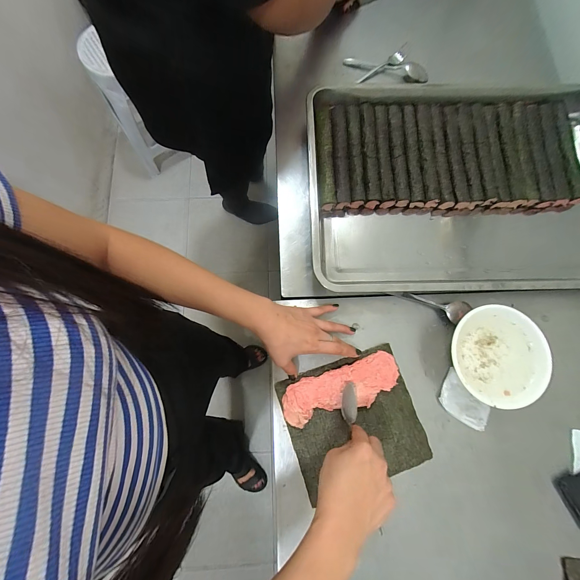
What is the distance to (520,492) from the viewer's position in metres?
0.395

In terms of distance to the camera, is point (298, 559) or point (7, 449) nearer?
point (7, 449)

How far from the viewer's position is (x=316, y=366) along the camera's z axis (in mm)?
422

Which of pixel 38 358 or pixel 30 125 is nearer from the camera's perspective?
pixel 38 358

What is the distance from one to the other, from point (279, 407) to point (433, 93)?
60.9cm

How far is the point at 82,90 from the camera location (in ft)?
4.023

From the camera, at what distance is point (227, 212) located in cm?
128.0

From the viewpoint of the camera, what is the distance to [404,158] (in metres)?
0.468

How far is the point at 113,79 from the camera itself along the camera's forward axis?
91.6 centimetres

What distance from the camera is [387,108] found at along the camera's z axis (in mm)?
487

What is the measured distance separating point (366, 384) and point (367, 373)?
16 mm

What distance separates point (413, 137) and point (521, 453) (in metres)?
0.545

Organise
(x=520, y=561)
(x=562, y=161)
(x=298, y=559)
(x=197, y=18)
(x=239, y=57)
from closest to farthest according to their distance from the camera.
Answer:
1. (x=298, y=559)
2. (x=520, y=561)
3. (x=197, y=18)
4. (x=562, y=161)
5. (x=239, y=57)

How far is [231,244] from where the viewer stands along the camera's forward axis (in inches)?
52.31

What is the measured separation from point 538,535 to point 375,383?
0.308 m

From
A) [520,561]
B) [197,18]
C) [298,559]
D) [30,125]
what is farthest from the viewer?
[30,125]

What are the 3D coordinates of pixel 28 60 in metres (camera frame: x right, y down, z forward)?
(-1.163, -1.022, 1.181)

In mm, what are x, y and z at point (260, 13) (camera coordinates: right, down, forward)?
(-39, -366, 351)

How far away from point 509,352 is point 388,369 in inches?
7.50

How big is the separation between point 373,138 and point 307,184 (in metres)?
0.141

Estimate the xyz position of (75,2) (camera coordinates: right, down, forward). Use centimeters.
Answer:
(-86.0, -115.0, 106.1)

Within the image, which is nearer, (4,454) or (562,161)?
(4,454)

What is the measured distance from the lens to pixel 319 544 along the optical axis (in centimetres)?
24.1
